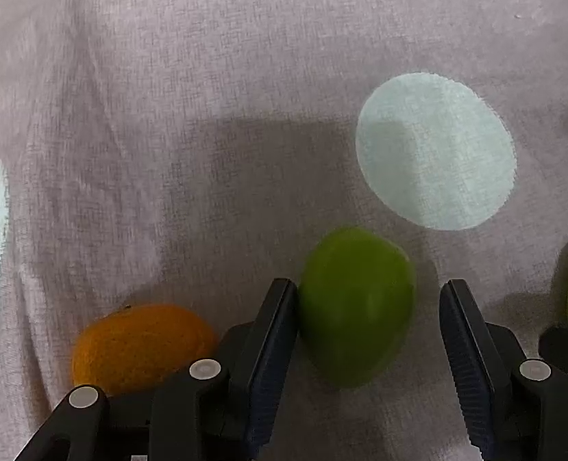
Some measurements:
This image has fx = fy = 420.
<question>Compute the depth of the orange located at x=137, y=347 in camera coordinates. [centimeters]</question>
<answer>approximately 10.2 cm</answer>
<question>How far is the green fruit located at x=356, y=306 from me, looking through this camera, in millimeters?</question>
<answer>approximately 107 mm</answer>
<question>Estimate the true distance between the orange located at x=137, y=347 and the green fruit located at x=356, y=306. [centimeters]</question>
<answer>approximately 5.8 cm</answer>
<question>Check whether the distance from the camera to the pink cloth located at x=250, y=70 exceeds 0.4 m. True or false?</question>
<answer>false</answer>
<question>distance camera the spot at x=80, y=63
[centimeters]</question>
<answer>approximately 14.6 cm</answer>
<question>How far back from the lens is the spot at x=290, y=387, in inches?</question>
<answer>approximately 5.0 in</answer>
